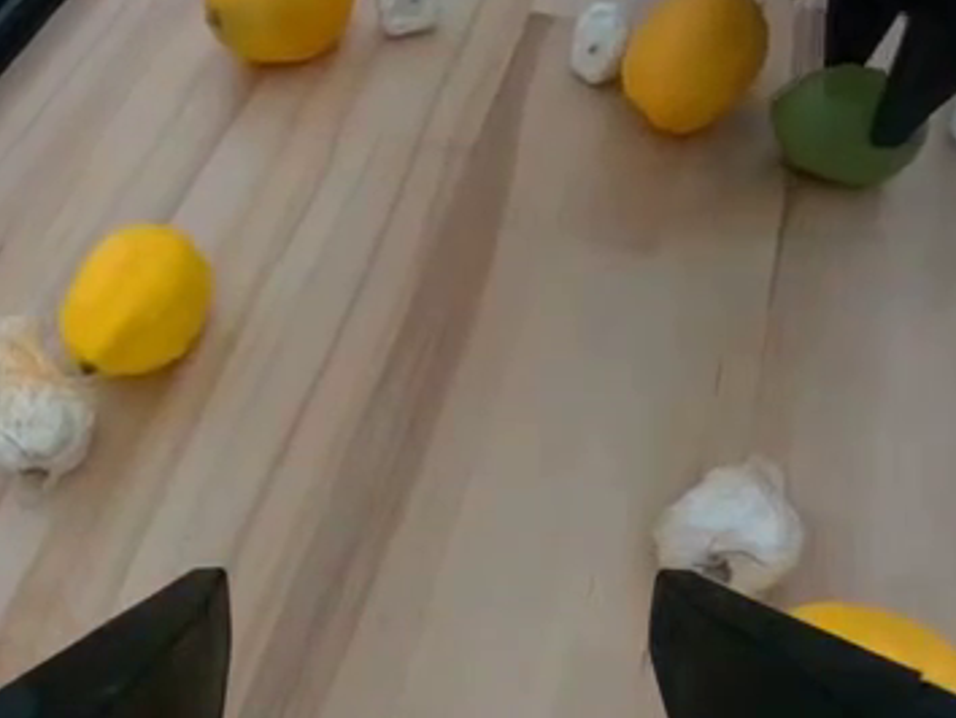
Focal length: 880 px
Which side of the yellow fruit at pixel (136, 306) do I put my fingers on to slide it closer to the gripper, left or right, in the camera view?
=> left
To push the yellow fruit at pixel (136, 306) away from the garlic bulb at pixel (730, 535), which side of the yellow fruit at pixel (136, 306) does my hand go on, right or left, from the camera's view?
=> right
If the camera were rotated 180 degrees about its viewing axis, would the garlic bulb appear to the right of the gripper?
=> no
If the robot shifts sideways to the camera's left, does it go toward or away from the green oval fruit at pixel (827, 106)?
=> away from
